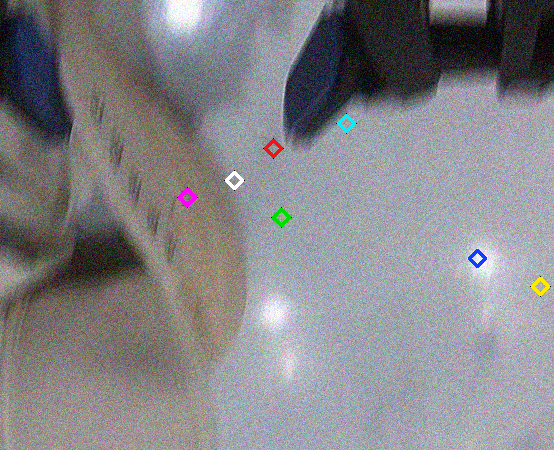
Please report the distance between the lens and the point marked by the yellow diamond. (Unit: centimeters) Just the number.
31.1

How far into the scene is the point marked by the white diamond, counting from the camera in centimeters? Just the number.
26.8

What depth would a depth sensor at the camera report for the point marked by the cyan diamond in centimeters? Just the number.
26.1

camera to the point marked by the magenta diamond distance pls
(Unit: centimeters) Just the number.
21.5

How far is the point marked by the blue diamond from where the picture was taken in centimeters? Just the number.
30.0

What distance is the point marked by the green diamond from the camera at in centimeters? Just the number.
27.9

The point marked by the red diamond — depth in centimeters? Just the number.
26.3

